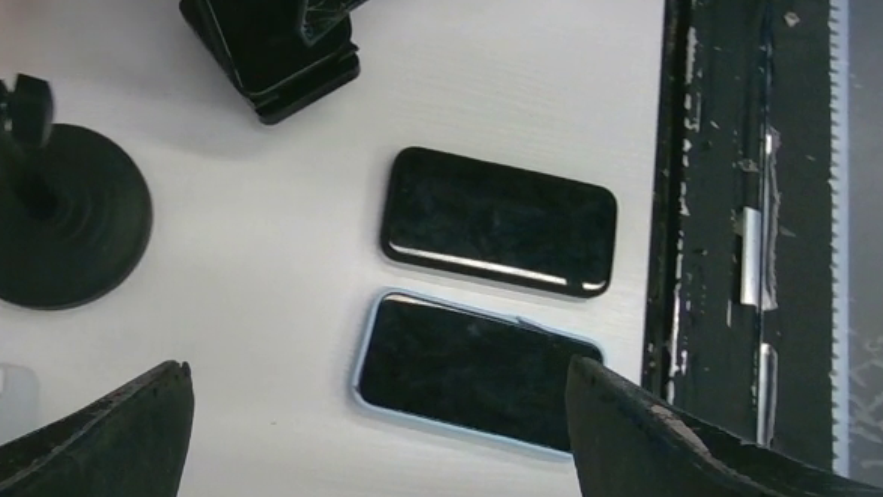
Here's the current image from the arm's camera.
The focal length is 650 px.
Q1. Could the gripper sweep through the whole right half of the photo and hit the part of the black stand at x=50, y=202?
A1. no

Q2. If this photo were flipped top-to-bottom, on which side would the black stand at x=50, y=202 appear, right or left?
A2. left

